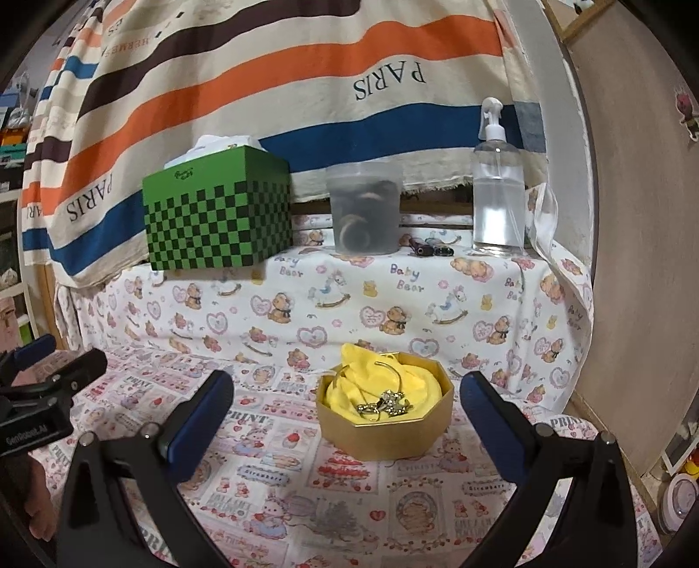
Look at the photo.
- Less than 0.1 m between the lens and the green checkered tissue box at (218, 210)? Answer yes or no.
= No.
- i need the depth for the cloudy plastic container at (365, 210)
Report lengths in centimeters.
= 28.3
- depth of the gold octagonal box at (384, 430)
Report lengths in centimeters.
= 17.7
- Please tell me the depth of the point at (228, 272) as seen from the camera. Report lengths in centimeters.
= 30.6
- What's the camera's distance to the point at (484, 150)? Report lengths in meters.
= 0.265
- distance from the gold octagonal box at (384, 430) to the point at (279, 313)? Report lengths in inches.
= 7.4
